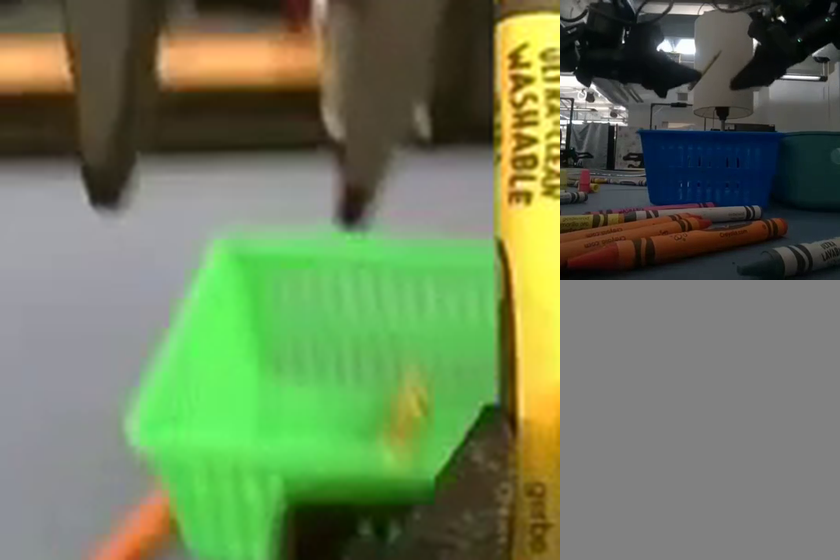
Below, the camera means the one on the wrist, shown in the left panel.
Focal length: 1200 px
> what depth is the surface at column 550, row 49 at
I need it in cm. Just the number.
10.6
> The yellow crayon at pixel column 543, row 156 to the surface at column 234, row 465, how far (cm)? Just the number.
22.1
> I want to know how far the surface at column 42, row 502 is from the surface at column 252, row 189. I need it in cm. Just the number.
20.7
> What's the depth of the yellow crayon at pixel column 543, row 156 in this frame (cm)? Just the number.
10.5
> Please tell me whether the surface at column 378, row 94 or the surface at column 42, row 502 is farther from the camera.
surface at column 42, row 502
